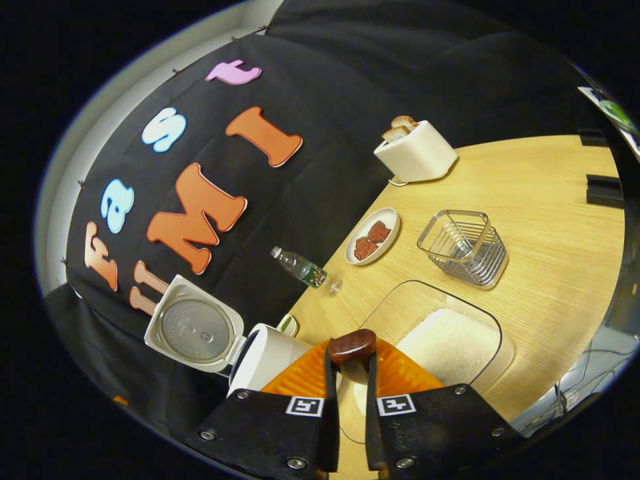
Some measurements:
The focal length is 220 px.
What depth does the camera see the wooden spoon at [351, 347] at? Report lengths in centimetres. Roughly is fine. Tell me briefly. Depth: 11 cm.
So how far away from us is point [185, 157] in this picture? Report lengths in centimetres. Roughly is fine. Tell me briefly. Estimated at 62 cm.
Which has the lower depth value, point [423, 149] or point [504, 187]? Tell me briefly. Point [504, 187] is closer.
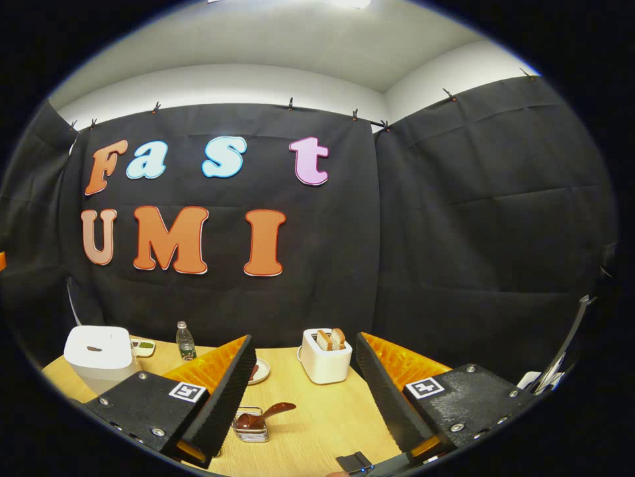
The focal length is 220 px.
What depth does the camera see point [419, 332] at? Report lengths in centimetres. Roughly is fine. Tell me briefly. Depth: 72 cm.
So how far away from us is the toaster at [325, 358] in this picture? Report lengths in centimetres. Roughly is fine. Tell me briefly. Estimated at 52 cm.
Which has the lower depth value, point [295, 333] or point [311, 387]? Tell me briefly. Point [311, 387] is closer.
